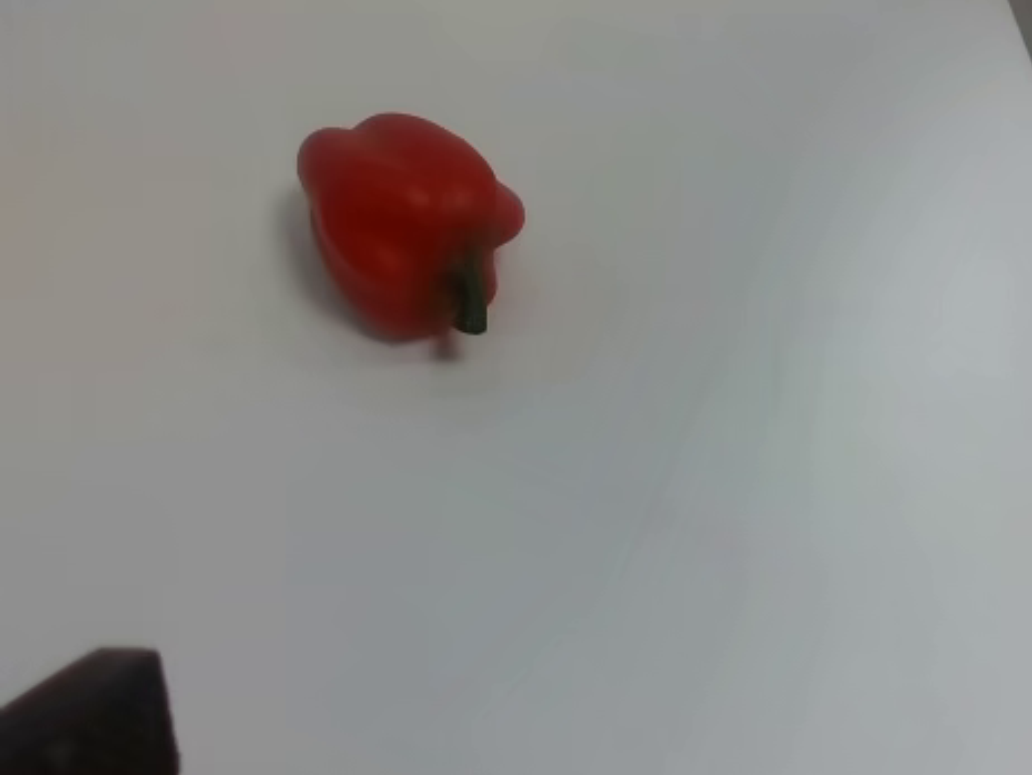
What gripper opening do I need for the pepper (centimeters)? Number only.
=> 6.4
